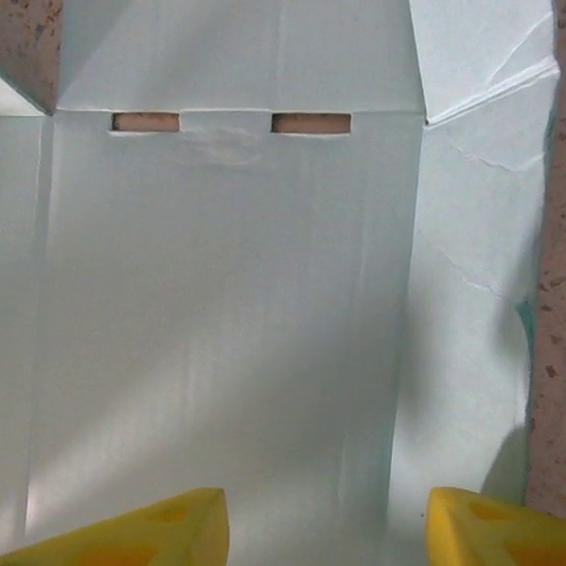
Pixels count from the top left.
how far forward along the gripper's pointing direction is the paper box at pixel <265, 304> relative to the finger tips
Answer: approx. 5.3 cm
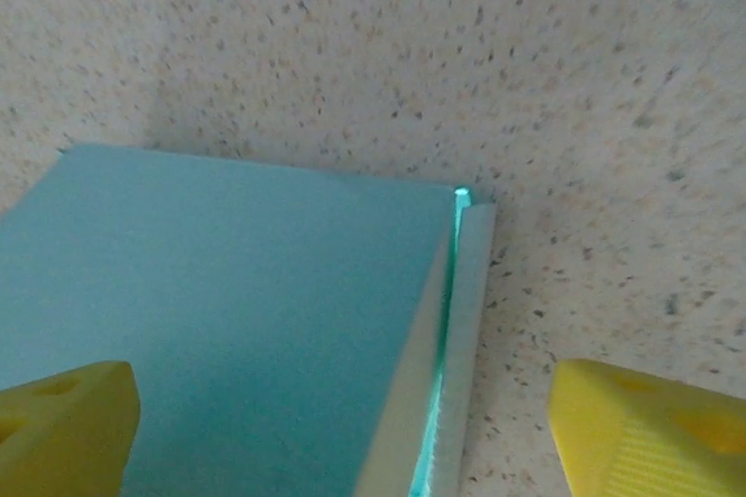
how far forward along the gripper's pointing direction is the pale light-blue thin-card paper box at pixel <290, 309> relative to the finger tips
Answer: approx. 3.9 cm
